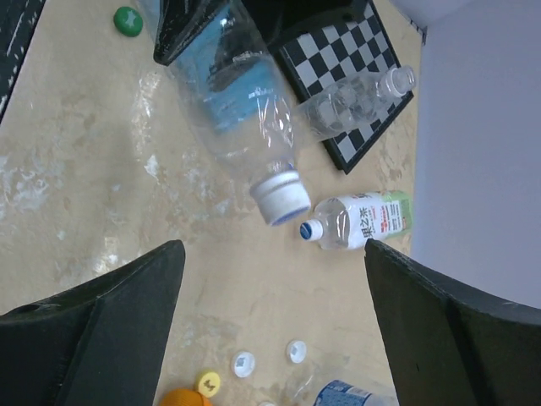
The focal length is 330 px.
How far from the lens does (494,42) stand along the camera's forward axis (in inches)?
28.02

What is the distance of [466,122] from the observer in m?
0.716

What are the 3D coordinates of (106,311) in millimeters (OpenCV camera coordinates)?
(-43, 26, 83)

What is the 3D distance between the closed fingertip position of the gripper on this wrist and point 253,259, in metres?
0.316

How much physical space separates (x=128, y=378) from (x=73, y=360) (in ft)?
0.101

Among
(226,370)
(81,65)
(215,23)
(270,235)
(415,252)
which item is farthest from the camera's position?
(415,252)

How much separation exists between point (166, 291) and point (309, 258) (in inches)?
16.22

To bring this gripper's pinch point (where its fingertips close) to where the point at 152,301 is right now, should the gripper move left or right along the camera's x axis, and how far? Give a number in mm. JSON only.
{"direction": "left", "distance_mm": 41}

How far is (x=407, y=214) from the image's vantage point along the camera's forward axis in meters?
0.568

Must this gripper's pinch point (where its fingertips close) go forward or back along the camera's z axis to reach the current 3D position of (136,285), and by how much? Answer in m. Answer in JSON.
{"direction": "back", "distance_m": 0.050}

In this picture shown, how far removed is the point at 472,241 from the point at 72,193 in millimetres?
674

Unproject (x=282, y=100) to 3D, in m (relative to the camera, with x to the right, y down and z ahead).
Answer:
(0.003, -0.064, 0.198)

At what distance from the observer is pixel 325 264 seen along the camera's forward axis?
0.545 meters

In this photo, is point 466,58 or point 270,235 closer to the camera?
point 270,235

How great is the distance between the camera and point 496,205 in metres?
0.630

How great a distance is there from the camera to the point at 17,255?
0.300 meters

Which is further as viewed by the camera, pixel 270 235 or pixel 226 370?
pixel 270 235

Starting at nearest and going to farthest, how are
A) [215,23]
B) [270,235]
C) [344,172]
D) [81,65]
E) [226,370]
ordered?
[215,23]
[81,65]
[226,370]
[270,235]
[344,172]

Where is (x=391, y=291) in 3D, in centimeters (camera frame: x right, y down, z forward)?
(4.0, 2.9, 11.6)

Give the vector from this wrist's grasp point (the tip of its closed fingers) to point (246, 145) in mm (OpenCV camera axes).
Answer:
(-16, -53, 38)

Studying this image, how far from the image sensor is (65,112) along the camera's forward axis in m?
0.333

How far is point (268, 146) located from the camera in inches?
7.43

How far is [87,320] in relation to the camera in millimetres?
75

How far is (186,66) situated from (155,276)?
0.144 meters

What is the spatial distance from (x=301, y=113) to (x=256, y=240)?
0.185m

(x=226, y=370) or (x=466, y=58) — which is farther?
(x=466, y=58)

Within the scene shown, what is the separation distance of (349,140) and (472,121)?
327 millimetres
